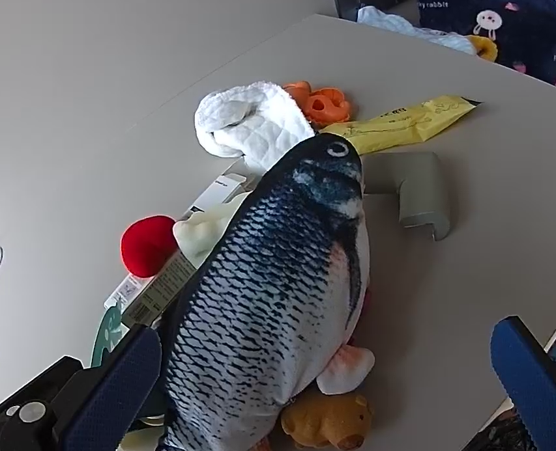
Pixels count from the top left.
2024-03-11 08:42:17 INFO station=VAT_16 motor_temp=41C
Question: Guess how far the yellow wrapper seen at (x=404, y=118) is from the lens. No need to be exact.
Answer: 31 centimeters.

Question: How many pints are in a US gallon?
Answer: 8 pints

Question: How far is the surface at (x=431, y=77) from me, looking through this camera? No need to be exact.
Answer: 37 centimeters.

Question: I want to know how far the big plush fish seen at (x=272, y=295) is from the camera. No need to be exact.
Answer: 18 centimeters.

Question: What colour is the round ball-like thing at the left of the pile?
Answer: It's red.

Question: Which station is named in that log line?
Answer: The station is VAT_16.

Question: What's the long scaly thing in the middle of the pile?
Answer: A plush fish.

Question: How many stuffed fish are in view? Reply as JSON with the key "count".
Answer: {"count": 1}

